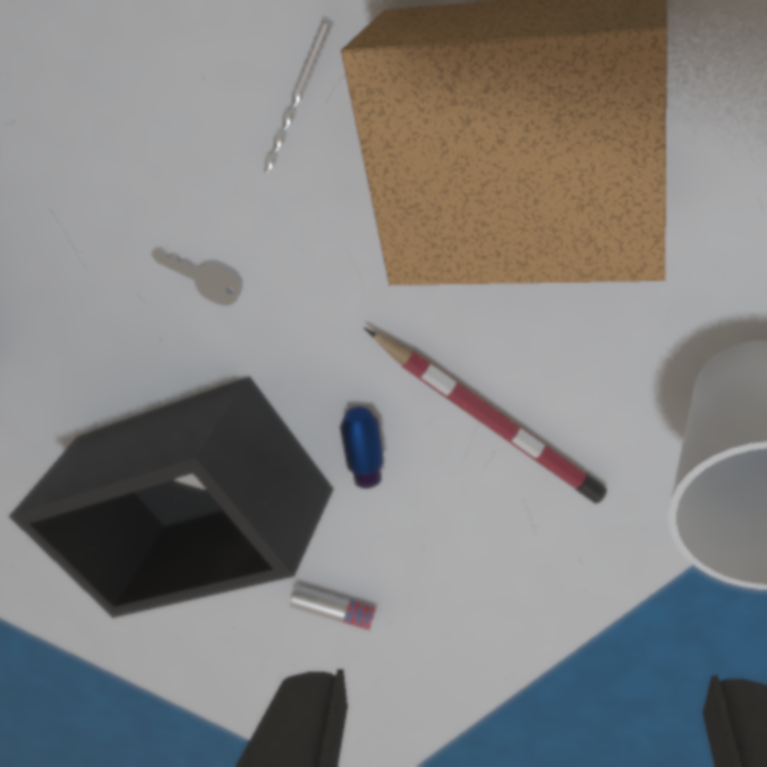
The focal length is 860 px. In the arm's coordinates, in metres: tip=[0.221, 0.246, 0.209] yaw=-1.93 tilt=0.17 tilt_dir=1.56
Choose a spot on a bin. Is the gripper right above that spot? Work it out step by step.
Bin: at (176, 516)
Going straight down, the gripper lands at: (613, 115)
Offset right in the picture ≈ -0.228 m
Offset up in the picture ≈ -0.272 m
Picture right, in the arm's axes = (cos(yaw), sin(yaw)) = (cos(-1.93), sin(-1.93)) = (-0.352, -0.936)
Picture up, in the arm's axes = (-sin(yaw), cos(yaw)) = (0.936, -0.352)
Move = offset right * picture right + offset up * picture up = -0.228 * (-0.352, -0.936) + (-0.272) * (0.936, -0.352) = (-0.174, 0.309) m
New position = tip + move = (0.221, 0.246) + (-0.174, 0.309) = (0.047, 0.555) m
Length of the move = sqrt((-0.174)^2 + 0.309^2) = 0.355 m
Lined up (within 0.02 m)? 0.355 >= 0.02, so no
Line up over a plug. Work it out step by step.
Plug: at (363, 446)
Going straight down, the gripper lands at: (613, 115)
Offset right in the picture ≈ -0.105 m
Offset up in the picture ≈ -0.185 m
Picture right, in the arm's axes = (cos(yaw), sin(yaw)) = (cos(-1.93), sin(-1.93)) = (-0.352, -0.936)
Picture up, in the arm's axes = (-sin(yaw), cos(yaw)) = (0.936, -0.352)
Move = offset right * picture right + offset up * picture up = -0.105 * (-0.352, -0.936) + (-0.185) * (0.936, -0.352) = (-0.136, 0.163) m
New position = tip + move = (0.221, 0.246) + (-0.136, 0.163) = (0.085, 0.409) m
Length of the move = sqrt((-0.136)^2 + 0.163^2) = 0.212 m
Already lined up (within 0.02 m)? 0.212 >= 0.02, so no
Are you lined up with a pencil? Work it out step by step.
Pencil: at (492, 419)
Going straight down, the gripper lands at: (613, 115)
Offset right in the picture ≈ -0.043 m
Offset up in the picture ≈ -0.166 m
Picture right, in the arm's axes = (cos(yaw), sin(yaw)) = (cos(-1.93), sin(-1.93)) = (-0.352, -0.936)
Picture up, in the arm's axes = (-sin(yaw), cos(yaw)) = (0.936, -0.352)
Move = offset right * picture right + offset up * picture up = -0.043 * (-0.352, -0.936) + (-0.166) * (0.936, -0.352) = (-0.140, 0.099) m
New position = tip + move = (0.221, 0.246) + (-0.140, 0.099) = (0.081, 0.345) m
Length of the move = sqrt((-0.140)^2 + 0.099^2) = 0.171 m
Lined up (within 0.02 m)? 0.171 >= 0.02, so no
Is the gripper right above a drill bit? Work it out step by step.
Drill bit: at (299, 88)
Going straight down, the gripper lands at: (613, 115)
Offset right in the picture ≈ -0.122 m
Offset up in the picture ≈ -0.016 m (as if seen from straight overhead; perspective puts the point's pixel above the landing spot)
Picture right, in the arm's axes = (cos(yaw), sin(yaw)) = (cos(-1.93), sin(-1.93)) = (-0.352, -0.936)
Picture up, in the arm's axes = (-sin(yaw), cos(yaw)) = (0.936, -0.352)
Move = offset right * picture right + offset up * picture up = -0.122 * (-0.352, -0.936) + (-0.016) * (0.936, -0.352) = (0.028, 0.120) m
New position = tip + move = (0.221, 0.246) + (0.028, 0.120) = (0.249, 0.366) m
Length of the move = sqrt(0.028^2 + 0.120^2) = 0.123 m
Lined up (within 0.02 m)? 0.123 >= 0.02, so no
